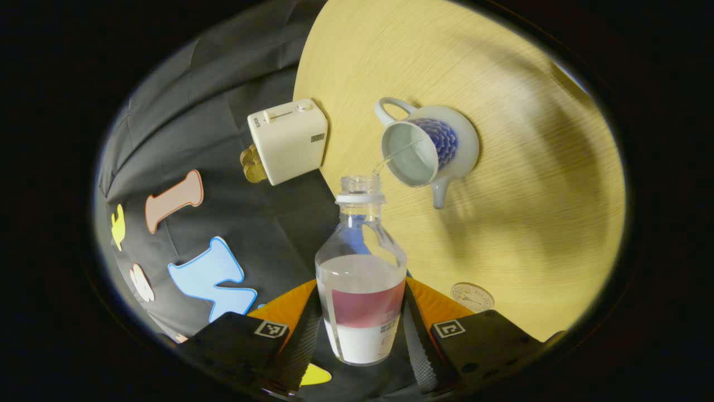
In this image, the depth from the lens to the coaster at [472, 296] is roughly twenty-six centimetres.
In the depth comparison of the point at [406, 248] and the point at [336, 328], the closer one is the point at [336, 328].
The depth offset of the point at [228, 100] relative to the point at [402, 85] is twenty-nine centimetres.
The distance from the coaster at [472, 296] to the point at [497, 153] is thirty-one centimetres.
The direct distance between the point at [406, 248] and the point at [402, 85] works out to thirty-six centimetres.
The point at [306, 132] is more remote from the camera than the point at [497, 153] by twenty-one centimetres.
